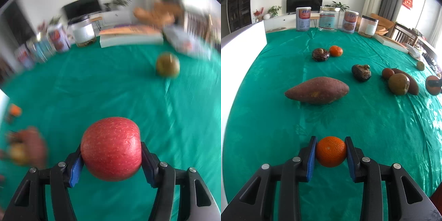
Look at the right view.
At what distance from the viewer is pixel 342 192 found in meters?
0.096

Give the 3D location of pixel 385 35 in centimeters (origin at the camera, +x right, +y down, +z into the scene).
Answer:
(131.5, -181.5, 180.1)

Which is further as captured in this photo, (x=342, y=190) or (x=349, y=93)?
(x=349, y=93)

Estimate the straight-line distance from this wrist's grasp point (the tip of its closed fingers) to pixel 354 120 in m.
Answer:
0.047

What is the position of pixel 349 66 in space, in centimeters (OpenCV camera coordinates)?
(4.2, -10.1, 22.5)

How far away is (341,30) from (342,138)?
0.506 m

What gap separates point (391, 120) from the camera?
6.35 inches

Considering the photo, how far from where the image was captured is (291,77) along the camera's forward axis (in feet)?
0.597

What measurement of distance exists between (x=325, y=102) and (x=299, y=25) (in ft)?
1.386

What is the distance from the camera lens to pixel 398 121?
0.531 ft

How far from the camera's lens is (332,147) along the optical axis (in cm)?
9.5

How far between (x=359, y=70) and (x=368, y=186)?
0.608 feet

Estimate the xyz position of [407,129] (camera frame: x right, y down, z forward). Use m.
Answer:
(0.142, 0.034, 0.156)

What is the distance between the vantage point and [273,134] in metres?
0.123

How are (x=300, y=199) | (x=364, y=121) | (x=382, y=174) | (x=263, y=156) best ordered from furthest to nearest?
(x=364, y=121)
(x=263, y=156)
(x=300, y=199)
(x=382, y=174)

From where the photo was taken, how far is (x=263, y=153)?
10.6 cm

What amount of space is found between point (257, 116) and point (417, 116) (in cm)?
31.1

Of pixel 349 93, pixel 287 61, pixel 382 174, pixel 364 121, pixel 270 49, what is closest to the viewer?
pixel 382 174

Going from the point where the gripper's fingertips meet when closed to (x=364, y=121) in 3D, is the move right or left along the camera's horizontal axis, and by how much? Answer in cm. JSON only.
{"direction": "right", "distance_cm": 5.2}

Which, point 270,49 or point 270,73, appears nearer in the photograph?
point 270,73

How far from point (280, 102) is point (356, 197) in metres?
0.172

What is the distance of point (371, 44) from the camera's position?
0.355m

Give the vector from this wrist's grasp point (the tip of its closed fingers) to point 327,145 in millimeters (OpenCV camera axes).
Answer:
(-2, -4, -34)

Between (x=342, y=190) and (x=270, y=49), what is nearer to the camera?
(x=342, y=190)

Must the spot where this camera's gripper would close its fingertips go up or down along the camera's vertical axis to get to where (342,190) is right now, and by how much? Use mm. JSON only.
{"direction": "down", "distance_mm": 58}

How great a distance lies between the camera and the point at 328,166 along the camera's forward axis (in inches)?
3.67

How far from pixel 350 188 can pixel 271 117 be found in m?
0.143
